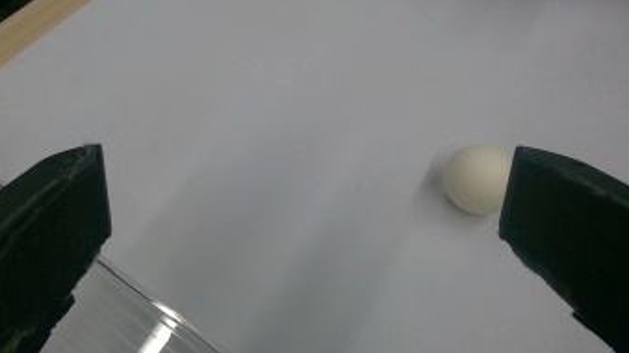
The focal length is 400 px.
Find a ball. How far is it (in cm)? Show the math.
Position in the image: (477, 179)
Edge pixels: (469, 211), (480, 145)
Size in pixels = sqrt((480 - 469)^2 + (211 - 145)^2) = 67 px
True size ≈ 3.9 cm
Depth = focal length * true size / size in pixels = 400 * 3.9 / 67 = 23.3 cm
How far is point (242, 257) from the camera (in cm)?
24.5
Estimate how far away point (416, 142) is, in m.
0.279
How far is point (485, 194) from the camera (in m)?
0.216
